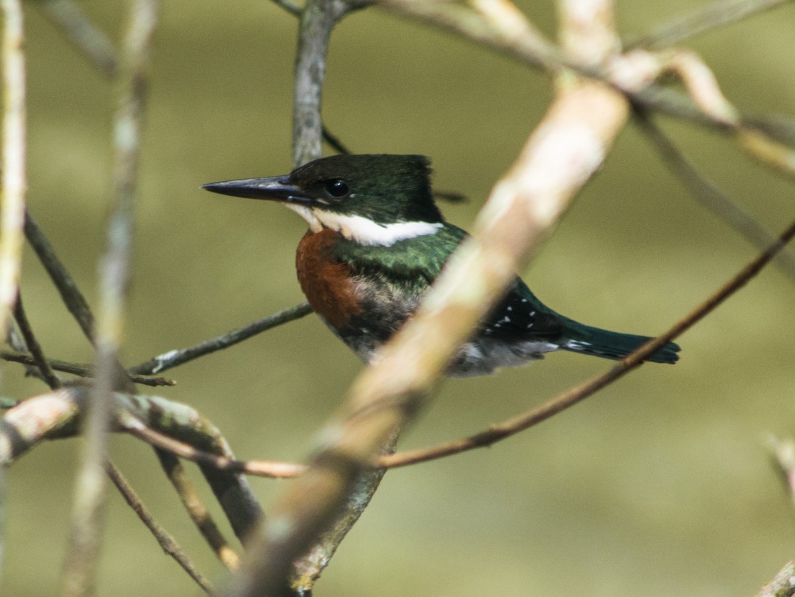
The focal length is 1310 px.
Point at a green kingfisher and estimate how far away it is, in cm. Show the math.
Pixel: (403, 263)
Edge pixels: (212, 183), (673, 361)
Size in pixels = sqrt((673 - 212)^2 + (361 - 183)^2) = 494 px
Physical size: about 19.0 cm
Depth = focal length * physical size / size in pixels = 1310 * 19.0 / 494 = 50.4 cm
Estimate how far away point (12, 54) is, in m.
0.297
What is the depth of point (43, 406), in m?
0.328
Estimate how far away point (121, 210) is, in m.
0.275
